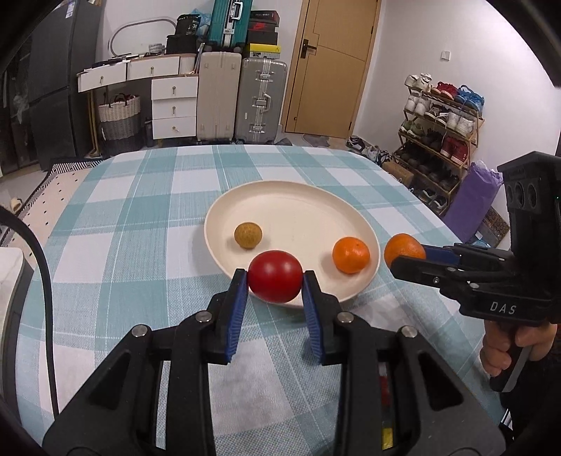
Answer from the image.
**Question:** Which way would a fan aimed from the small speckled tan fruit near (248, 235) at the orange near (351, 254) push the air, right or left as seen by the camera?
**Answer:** right

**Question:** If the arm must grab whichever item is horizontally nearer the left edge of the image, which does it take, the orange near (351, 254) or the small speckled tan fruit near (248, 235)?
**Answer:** the small speckled tan fruit

